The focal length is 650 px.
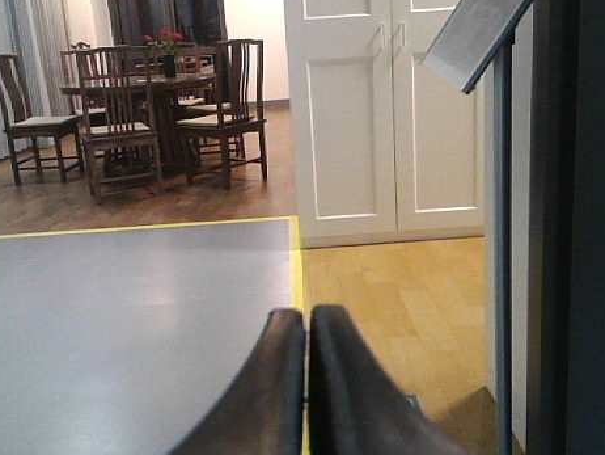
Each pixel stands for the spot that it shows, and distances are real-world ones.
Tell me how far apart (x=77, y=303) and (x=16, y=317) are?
0.781ft

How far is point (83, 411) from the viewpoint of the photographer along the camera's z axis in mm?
2031

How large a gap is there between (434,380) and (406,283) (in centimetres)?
62.6

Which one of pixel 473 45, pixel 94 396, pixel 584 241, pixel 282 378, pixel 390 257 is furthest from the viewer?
pixel 390 257

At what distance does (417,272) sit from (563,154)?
2.12m

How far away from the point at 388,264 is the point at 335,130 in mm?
608

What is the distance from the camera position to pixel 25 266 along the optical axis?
327.9 centimetres

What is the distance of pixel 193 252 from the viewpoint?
10.571 ft

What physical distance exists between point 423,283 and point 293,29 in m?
1.14

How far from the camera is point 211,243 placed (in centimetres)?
331.8

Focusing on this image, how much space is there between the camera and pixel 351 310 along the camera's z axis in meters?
2.31

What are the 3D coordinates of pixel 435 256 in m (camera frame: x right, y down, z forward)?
(0.541, 0.118, 2.655)

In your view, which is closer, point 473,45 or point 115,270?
point 473,45

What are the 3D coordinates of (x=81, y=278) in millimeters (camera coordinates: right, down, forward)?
(-1011, 235, 3035)

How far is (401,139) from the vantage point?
2.75 meters

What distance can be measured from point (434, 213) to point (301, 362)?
277.9 centimetres

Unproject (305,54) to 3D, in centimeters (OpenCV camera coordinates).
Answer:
(1.5, -70.5, 264.0)

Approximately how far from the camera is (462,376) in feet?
6.03

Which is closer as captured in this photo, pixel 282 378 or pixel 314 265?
pixel 282 378

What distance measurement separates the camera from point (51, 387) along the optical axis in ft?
7.14

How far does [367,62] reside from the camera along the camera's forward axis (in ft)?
8.68

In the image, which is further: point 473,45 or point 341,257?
point 341,257

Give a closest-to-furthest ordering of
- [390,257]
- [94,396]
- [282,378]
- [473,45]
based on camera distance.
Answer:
[282,378] < [473,45] < [94,396] < [390,257]
